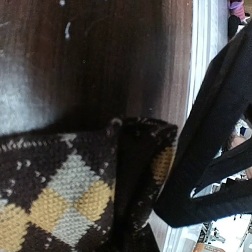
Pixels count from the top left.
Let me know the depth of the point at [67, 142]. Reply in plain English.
I'd estimate 2.0 inches.
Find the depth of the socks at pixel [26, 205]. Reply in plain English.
The depth is 1.7 inches.
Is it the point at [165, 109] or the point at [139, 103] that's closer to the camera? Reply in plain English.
I'd say the point at [139, 103].
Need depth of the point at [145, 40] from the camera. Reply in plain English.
The camera is 3.6 inches from the point at [145, 40].
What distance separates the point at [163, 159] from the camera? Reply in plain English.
That's 2.7 inches.
